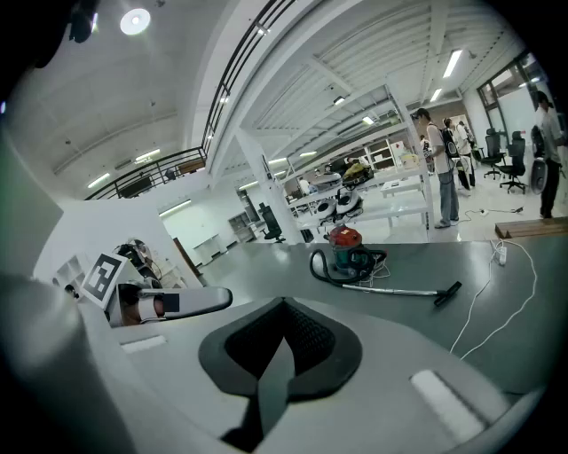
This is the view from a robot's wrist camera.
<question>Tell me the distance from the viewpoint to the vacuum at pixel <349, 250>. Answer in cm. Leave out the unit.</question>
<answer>111.2</answer>
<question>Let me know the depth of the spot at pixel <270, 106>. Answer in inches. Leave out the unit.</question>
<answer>82.6</answer>
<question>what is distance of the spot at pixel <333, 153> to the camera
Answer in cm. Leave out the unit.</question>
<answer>134.0</answer>
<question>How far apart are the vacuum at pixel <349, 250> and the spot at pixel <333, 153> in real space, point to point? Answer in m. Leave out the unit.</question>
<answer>1.070</answer>
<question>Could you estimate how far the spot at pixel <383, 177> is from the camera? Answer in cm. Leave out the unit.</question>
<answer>112.6</answer>
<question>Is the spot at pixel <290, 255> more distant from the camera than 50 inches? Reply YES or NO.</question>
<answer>YES.</answer>
